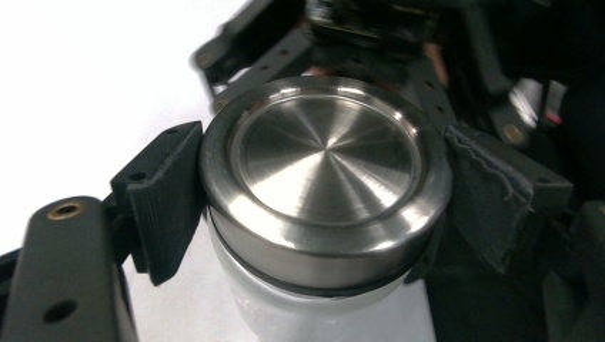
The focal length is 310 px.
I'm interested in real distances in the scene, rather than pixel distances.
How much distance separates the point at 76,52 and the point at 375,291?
0.419m

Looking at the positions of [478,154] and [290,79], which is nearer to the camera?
[478,154]

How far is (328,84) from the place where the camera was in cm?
10.7

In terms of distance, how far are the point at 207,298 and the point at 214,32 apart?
32.4cm

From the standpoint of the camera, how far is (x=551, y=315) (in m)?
0.067

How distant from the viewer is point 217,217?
0.270ft

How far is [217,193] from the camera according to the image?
0.081 m

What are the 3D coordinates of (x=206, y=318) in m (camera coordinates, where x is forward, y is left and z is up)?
(0.196, 0.062, -0.094)

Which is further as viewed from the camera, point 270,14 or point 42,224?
point 270,14

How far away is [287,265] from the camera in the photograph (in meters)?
0.077

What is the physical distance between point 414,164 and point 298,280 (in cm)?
4.5

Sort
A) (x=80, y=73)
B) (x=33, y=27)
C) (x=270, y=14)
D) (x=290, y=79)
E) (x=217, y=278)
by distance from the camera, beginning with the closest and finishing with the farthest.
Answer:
(x=290, y=79), (x=270, y=14), (x=217, y=278), (x=80, y=73), (x=33, y=27)

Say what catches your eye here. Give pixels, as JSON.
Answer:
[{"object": "pale jar", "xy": [307, 314]}]

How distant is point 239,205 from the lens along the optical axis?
0.079 m

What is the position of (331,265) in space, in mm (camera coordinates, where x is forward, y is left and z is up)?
(74, -7, -23)

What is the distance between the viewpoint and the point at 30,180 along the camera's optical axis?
0.248m

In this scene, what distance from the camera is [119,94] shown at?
312mm

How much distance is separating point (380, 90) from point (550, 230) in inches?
2.43
